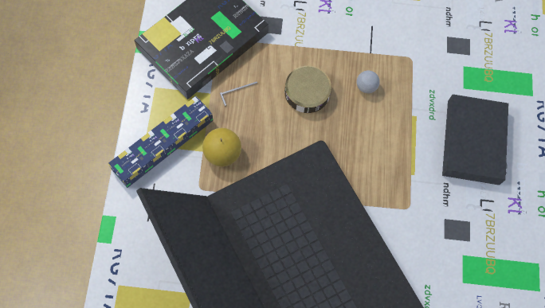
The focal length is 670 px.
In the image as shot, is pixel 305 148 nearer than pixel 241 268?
No

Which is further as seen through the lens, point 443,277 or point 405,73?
point 405,73

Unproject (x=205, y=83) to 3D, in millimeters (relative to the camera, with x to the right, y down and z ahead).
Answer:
(-125, -132, 1256)

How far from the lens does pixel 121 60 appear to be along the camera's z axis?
220.9cm

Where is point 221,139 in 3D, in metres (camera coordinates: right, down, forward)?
(-0.087, -0.025, 1.147)

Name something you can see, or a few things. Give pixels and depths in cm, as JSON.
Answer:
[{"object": "box", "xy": [476, 139], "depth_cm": 120.5}, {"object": "ball", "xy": [368, 81], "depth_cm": 122.7}, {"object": "can", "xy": [307, 89], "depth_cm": 122.4}, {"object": "laptop", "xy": [284, 254], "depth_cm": 114.2}]

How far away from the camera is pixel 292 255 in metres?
1.142

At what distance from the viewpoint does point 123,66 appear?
2.202m

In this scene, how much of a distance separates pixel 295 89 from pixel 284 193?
0.637ft

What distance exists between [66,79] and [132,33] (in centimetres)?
26.7

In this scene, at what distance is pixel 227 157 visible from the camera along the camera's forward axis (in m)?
1.157

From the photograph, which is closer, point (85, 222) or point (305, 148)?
point (305, 148)

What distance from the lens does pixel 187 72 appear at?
1.227 metres

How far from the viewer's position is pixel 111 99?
2.162 metres

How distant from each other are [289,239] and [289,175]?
0.377 ft

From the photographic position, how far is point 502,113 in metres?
1.224

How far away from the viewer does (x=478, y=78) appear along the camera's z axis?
1.283 meters

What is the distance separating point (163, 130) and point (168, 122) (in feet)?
0.056
